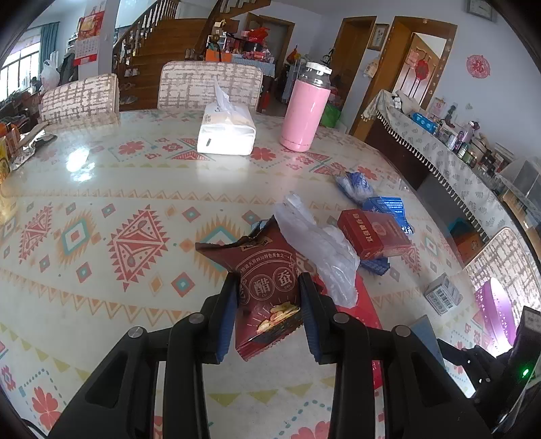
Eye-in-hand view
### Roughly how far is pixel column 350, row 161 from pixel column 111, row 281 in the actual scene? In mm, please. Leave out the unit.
495

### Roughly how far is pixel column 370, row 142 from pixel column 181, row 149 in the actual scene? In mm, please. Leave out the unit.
1627

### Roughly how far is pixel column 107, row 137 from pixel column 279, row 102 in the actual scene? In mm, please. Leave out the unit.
3819

